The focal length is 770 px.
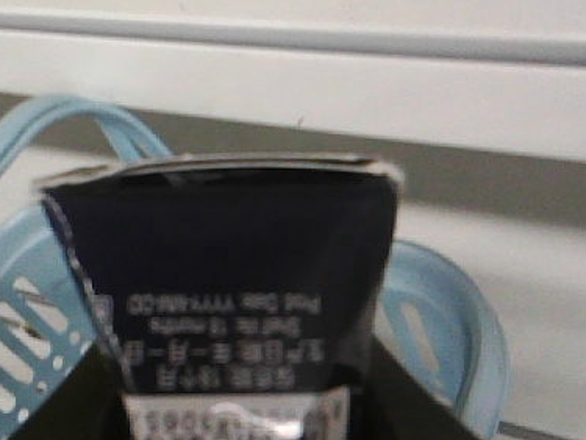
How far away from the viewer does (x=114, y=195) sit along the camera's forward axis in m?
0.08

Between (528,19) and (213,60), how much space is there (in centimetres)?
10.3

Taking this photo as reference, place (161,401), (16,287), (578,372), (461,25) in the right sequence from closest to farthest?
(161,401) → (461,25) → (16,287) → (578,372)

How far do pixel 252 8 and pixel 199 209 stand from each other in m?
0.20

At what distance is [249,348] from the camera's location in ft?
0.26

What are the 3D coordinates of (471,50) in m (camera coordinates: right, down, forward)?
(0.052, -0.050, 0.233)

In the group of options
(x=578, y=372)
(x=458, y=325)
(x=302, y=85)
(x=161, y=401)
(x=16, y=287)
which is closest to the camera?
(x=161, y=401)

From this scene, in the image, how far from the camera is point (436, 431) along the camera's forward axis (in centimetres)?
8.7

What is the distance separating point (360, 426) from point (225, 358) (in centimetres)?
2.0

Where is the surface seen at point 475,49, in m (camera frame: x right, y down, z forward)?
(0.054, -0.051, 0.232)

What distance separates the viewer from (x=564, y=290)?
1.683ft

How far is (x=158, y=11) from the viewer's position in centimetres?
27.6

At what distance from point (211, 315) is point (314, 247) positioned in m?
0.01

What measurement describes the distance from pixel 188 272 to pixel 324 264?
0.048ft

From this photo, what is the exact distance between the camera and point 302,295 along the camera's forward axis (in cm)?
8.2

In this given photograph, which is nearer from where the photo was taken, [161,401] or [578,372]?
[161,401]

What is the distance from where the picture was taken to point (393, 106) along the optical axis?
9.88 inches

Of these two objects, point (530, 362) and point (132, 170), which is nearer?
point (132, 170)

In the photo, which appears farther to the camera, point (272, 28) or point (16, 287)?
point (16, 287)

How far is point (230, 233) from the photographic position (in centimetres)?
7.8

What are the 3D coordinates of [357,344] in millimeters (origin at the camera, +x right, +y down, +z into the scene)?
(7, 13, 85)

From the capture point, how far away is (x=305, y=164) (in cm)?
9.0

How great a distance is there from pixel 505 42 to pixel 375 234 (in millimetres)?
162
